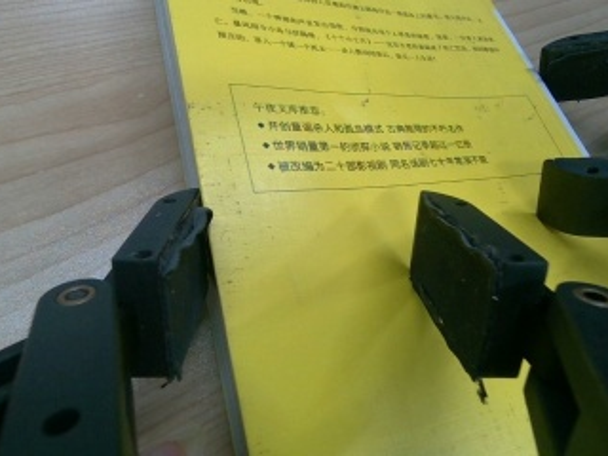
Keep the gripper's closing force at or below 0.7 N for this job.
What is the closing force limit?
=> The closing force limit is 0.7 N.
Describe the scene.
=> A yellow book with Chinese text on its cover lies on a light wooden surface. Black gripper fingers reach in from both sides, with one beside the book's left edge and others over or near the cover.
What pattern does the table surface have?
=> Woodgrain
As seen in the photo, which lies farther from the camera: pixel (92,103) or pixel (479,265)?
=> Pixel (92,103)
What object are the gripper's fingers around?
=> Book
